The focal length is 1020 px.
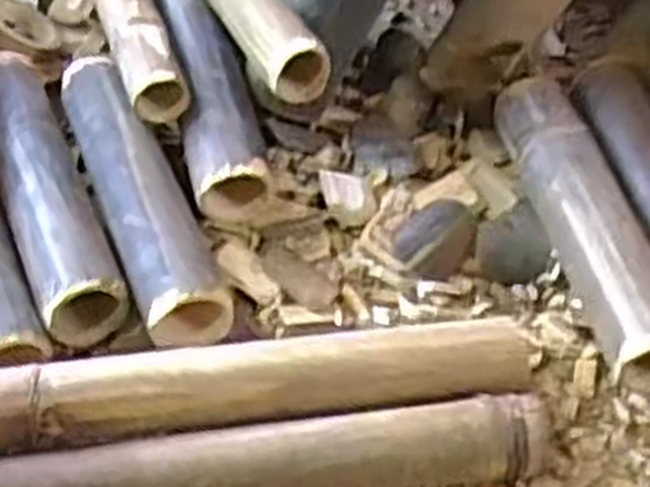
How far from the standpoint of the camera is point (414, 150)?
807 millimetres

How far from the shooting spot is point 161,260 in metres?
0.66

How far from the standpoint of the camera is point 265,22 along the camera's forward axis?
0.72 meters

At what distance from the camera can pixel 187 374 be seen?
23.71 inches

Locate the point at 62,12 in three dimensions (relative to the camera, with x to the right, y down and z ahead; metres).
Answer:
(-0.230, -0.204, 0.871)

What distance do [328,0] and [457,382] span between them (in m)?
0.30

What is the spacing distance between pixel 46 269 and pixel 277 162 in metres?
0.21

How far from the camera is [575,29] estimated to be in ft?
3.17

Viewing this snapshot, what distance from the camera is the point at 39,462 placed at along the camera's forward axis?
0.56 meters

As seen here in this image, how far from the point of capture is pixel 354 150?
0.81 meters

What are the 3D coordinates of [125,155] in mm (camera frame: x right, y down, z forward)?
(-142, -63, 713)

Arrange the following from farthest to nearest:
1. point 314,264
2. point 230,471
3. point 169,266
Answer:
point 314,264 > point 169,266 > point 230,471

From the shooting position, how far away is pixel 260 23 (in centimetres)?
72.5

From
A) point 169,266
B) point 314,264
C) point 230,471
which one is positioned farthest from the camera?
point 314,264

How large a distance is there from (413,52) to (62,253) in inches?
13.92

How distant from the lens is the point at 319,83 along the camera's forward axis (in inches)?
28.30

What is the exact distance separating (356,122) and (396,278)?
0.15 metres

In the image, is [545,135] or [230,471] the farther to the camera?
[545,135]

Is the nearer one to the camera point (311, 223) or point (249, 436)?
point (249, 436)

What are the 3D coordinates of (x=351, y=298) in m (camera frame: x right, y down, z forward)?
(0.018, 0.038, 0.718)

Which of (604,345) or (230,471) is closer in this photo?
(230,471)

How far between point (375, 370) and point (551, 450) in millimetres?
127

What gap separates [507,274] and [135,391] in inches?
11.73
